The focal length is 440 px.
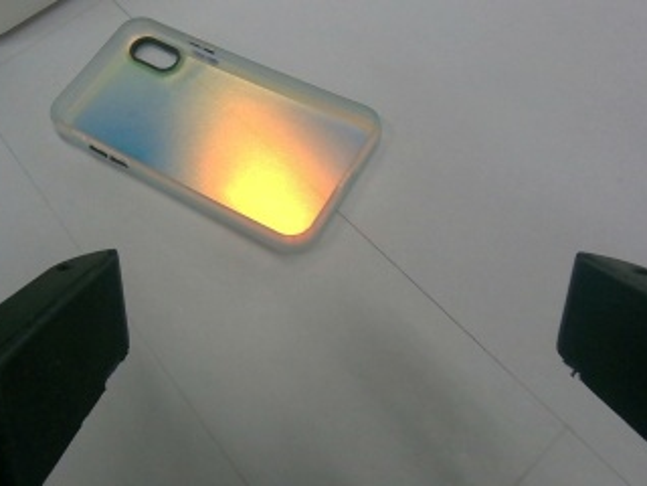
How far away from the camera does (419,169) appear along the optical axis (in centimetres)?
19.2

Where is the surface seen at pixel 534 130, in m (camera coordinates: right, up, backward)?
(0.092, 0.049, -0.197)

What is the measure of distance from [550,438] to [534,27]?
186mm

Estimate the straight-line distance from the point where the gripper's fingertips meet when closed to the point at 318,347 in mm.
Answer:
62

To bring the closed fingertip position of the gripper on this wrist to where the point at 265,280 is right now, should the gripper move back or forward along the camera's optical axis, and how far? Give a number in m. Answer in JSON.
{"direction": "forward", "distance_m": 0.063}

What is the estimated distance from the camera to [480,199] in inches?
7.28

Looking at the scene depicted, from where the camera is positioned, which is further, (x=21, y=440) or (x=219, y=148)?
(x=219, y=148)

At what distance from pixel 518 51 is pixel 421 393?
0.544 ft

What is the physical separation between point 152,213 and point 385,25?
0.149 meters

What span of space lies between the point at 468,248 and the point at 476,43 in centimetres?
10.8

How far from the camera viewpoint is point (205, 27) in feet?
0.758

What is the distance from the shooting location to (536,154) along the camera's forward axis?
0.192m

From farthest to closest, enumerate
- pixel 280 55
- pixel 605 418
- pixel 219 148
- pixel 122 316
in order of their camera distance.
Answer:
pixel 280 55 > pixel 219 148 > pixel 605 418 > pixel 122 316

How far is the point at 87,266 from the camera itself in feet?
0.262

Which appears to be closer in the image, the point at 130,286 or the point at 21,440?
the point at 21,440

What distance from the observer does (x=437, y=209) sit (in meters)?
0.184

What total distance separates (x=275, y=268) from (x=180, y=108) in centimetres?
9.7

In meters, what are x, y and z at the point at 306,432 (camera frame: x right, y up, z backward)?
(-0.006, -0.066, -0.154)

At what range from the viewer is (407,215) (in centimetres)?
18.4

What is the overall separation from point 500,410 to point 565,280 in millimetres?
55

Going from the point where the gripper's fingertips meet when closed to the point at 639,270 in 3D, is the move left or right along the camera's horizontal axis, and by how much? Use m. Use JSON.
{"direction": "right", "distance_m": 0.056}

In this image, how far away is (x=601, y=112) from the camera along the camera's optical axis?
198 mm

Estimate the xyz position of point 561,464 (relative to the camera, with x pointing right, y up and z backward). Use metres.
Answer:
(0.078, -0.073, -0.147)

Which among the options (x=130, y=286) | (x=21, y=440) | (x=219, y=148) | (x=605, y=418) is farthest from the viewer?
(x=219, y=148)

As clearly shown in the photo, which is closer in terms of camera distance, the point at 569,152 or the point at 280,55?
the point at 569,152

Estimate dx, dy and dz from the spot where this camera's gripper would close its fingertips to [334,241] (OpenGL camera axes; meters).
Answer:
(0.001, 0.007, -0.068)

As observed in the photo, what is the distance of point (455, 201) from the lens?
0.185 metres
